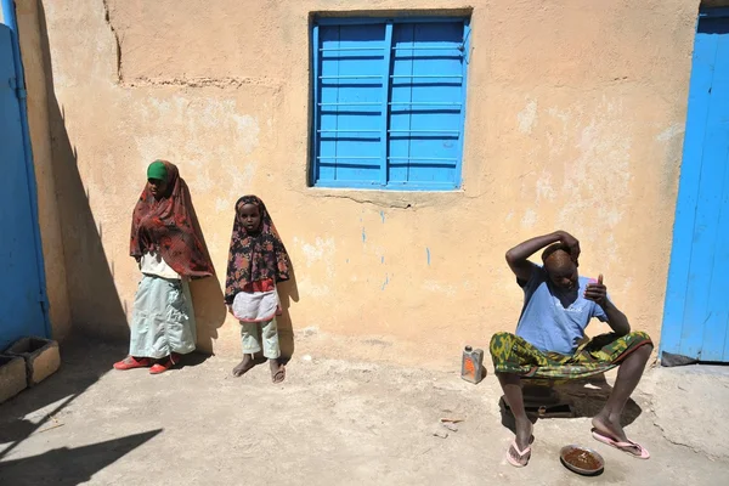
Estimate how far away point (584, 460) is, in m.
2.805
